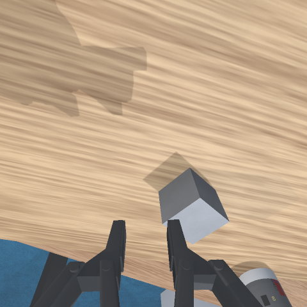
1. Would you say the block is left or right of the gripper? Tell me briefly.
From what I can see, right.
2. Is the block still farther away than 0.074 meters along the line the tool tip is pointing?
no
